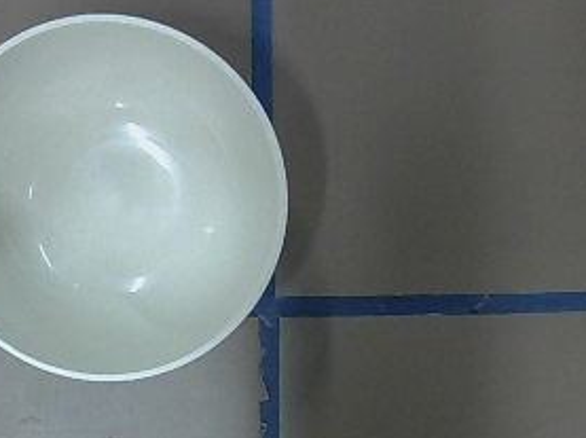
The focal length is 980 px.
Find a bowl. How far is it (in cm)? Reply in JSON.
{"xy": [106, 185], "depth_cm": 46.9}
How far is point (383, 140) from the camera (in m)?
0.47
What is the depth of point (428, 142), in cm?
47.1
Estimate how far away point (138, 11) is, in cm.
46.7
